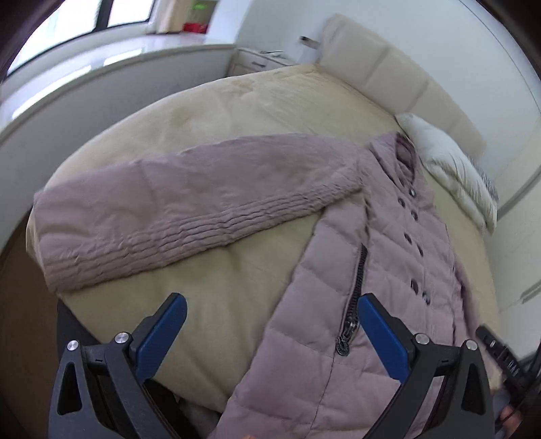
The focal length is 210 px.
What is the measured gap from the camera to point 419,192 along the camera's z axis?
45.1cm

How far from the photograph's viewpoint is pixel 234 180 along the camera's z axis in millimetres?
235

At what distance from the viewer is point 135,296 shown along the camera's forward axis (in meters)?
0.140

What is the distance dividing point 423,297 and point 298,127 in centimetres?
41.4

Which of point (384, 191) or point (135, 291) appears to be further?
point (384, 191)

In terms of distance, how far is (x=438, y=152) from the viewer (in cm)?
76.5

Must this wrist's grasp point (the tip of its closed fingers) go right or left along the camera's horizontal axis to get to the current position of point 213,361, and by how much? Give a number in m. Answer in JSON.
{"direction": "left", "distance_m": 0.047}

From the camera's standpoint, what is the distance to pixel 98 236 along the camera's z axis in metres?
0.130

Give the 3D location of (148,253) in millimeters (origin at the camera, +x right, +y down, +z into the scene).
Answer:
(-104, 16, 155)

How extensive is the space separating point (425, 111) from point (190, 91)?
1792 millimetres

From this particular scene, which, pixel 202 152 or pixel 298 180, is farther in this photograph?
pixel 298 180

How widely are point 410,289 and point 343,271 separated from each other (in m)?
0.138

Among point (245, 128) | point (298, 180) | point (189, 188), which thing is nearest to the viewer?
point (189, 188)

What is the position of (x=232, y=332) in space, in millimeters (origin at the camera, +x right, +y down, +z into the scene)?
(-33, 84, 163)

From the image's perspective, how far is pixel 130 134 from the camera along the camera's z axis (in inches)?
9.08

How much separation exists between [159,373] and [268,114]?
0.468 m

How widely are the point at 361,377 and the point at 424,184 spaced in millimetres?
560

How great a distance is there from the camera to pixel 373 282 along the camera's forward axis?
22.7 cm

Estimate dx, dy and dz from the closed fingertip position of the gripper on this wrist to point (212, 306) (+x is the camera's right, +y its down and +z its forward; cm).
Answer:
(-5.0, 2.8, 3.8)

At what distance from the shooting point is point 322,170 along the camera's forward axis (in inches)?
12.20

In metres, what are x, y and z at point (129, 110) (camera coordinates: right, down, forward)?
(-0.762, -0.671, 0.776)

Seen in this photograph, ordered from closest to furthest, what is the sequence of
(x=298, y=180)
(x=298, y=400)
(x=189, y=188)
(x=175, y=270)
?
(x=298, y=400) < (x=175, y=270) < (x=189, y=188) < (x=298, y=180)

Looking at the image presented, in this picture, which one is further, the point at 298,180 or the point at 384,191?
the point at 384,191

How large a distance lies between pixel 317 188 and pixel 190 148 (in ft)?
0.586

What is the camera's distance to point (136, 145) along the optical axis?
225mm

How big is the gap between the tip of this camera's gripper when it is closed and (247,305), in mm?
62

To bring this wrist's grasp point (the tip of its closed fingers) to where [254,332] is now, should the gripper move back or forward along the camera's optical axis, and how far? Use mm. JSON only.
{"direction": "forward", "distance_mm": 39}
